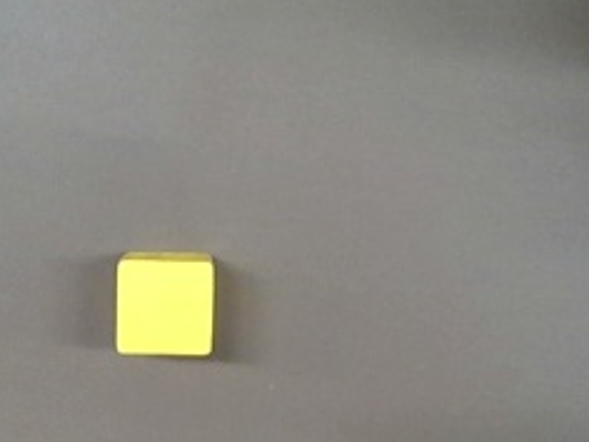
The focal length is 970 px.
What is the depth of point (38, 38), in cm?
52.7
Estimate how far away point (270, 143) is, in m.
0.531
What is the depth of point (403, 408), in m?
0.549
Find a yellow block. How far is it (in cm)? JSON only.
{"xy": [163, 305], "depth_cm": 49.7}
